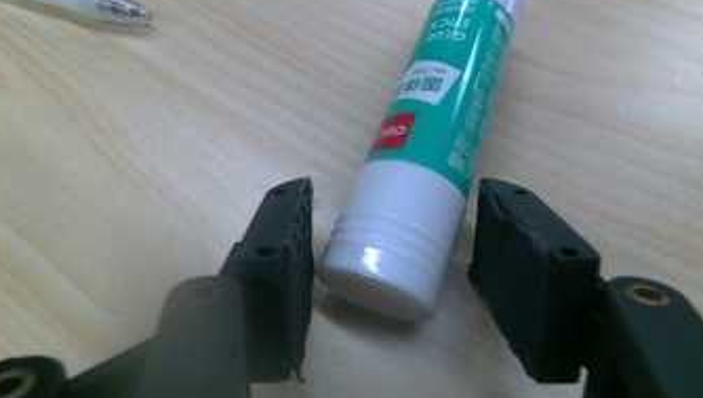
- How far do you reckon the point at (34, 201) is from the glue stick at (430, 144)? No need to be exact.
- 4 inches.
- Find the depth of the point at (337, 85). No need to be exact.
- 5 inches.
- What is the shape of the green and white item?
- A cylinder
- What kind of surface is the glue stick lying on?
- A light wood-grain surface
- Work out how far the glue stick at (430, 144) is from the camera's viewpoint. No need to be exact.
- 4 inches.
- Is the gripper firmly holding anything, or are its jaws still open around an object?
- Open around an object
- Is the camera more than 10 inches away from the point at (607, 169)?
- No.
